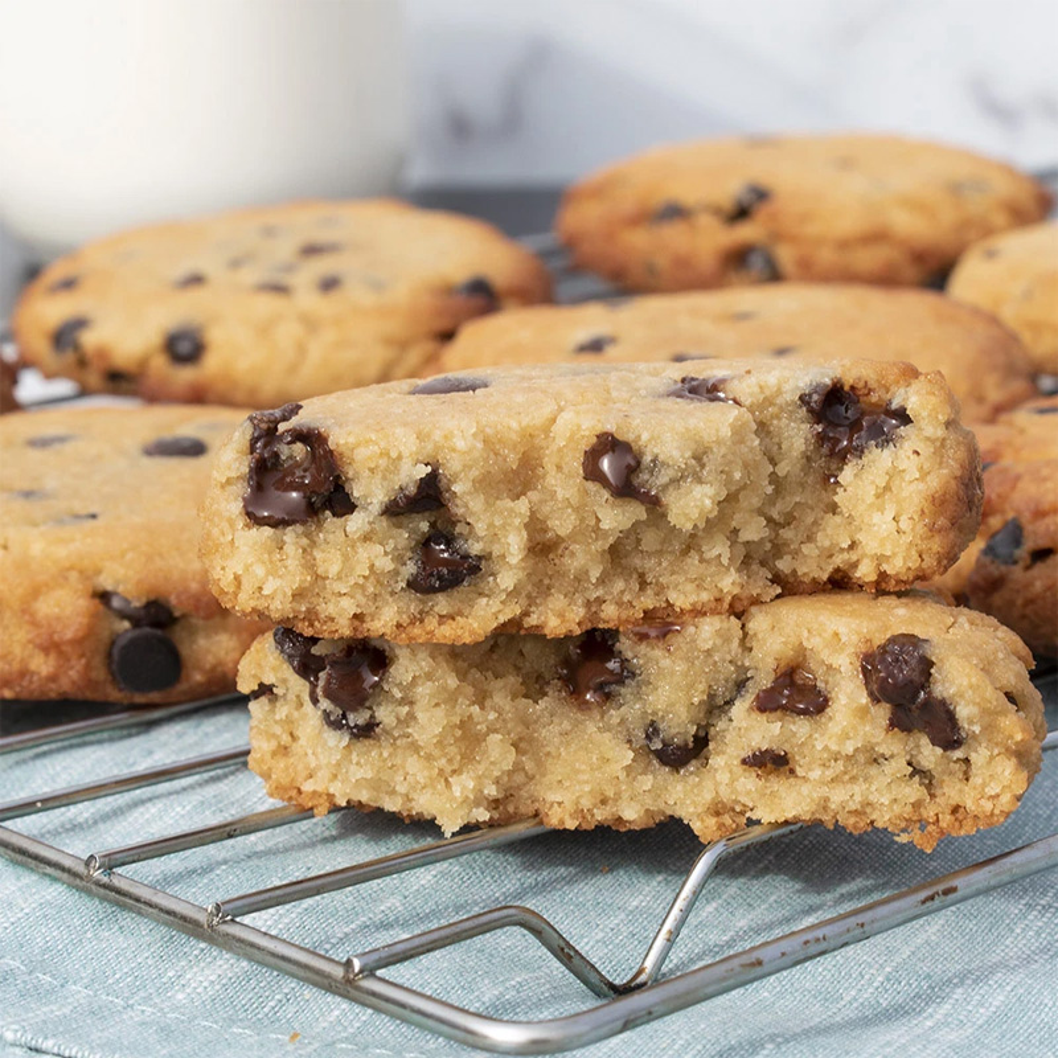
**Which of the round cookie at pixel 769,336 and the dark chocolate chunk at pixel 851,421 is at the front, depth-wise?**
The dark chocolate chunk is closest.

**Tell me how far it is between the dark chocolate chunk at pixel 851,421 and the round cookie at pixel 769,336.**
It's about 3.0 inches.

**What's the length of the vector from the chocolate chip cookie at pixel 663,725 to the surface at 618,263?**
Looks like 7.0 inches.

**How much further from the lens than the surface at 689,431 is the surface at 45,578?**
The surface at 45,578 is 1.3 inches farther back.

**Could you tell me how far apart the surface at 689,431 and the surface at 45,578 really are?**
approx 2.9 inches

